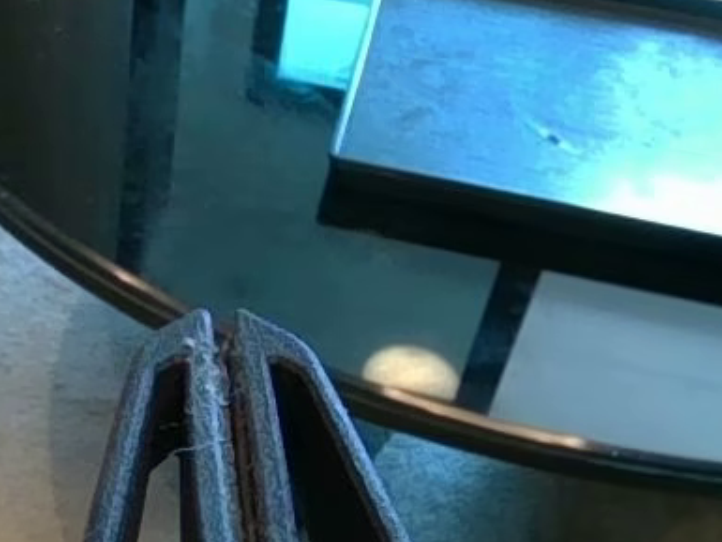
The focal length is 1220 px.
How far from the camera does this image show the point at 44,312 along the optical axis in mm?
1150

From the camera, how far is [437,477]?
3.526 feet

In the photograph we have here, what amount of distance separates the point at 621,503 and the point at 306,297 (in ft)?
1.971

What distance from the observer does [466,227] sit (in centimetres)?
62.9

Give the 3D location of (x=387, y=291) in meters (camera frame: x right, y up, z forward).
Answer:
(0.009, -0.011, 0.583)

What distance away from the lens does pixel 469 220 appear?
2.082ft

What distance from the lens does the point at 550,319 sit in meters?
0.587

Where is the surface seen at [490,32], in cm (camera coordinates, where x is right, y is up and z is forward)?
(6.9, 13.6, 76.5)

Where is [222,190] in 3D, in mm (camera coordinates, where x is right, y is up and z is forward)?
(-72, 39, 621)

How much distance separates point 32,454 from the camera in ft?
3.334

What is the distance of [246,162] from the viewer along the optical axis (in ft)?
2.103

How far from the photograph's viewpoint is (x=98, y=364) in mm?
1105

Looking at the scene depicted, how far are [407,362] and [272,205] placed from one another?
118 millimetres

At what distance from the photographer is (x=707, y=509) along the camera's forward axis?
1.099 metres

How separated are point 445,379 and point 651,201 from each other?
177 millimetres
